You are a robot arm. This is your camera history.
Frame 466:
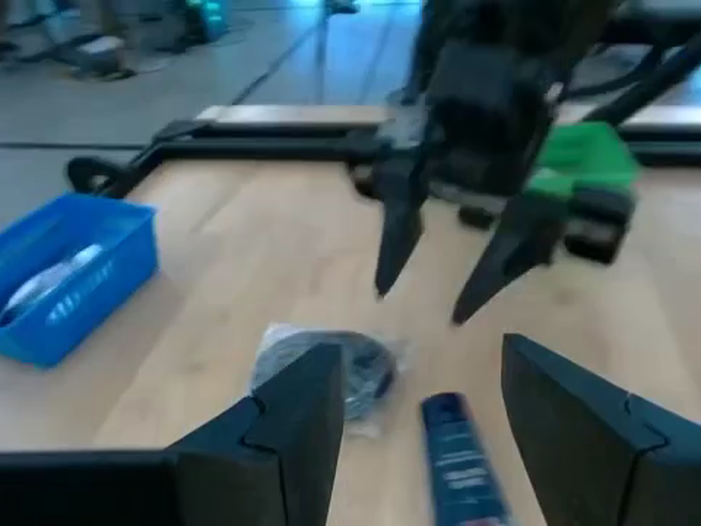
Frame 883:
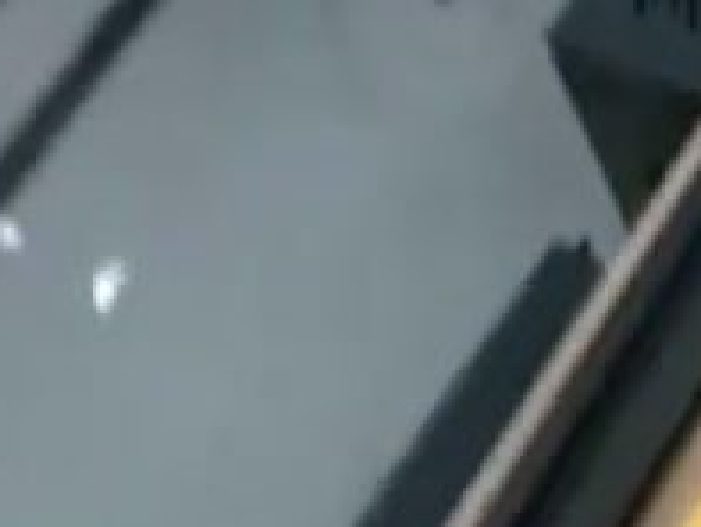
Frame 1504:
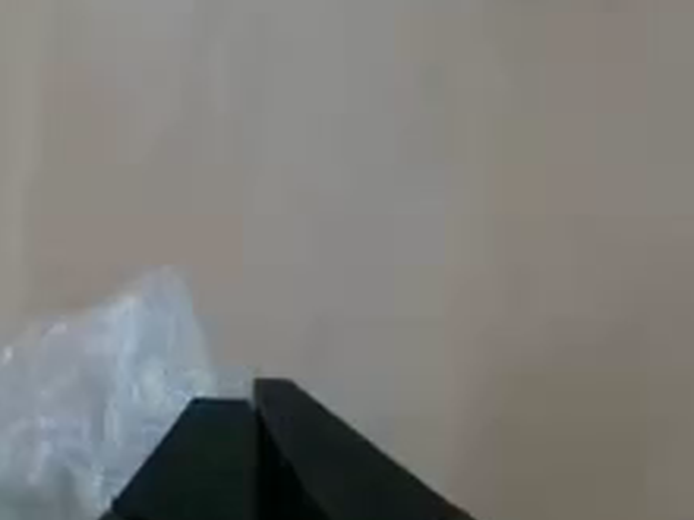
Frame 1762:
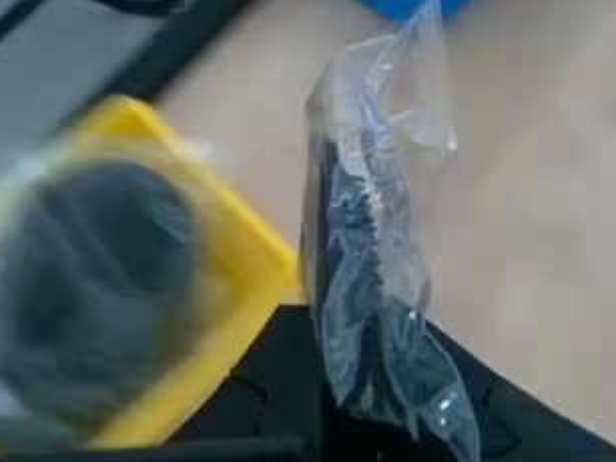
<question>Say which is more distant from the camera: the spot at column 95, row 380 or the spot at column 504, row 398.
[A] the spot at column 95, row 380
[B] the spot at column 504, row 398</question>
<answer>[A] the spot at column 95, row 380</answer>
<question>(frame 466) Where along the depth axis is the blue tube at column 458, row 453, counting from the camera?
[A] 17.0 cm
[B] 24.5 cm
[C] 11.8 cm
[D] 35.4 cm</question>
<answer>[B] 24.5 cm</answer>
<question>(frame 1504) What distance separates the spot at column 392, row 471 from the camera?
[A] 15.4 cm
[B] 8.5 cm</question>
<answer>[B] 8.5 cm</answer>
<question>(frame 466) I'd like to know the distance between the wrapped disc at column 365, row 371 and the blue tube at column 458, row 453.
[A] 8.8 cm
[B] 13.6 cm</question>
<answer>[A] 8.8 cm</answer>
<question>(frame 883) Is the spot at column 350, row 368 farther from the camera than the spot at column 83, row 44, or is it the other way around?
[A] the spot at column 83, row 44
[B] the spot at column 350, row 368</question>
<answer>[A] the spot at column 83, row 44</answer>
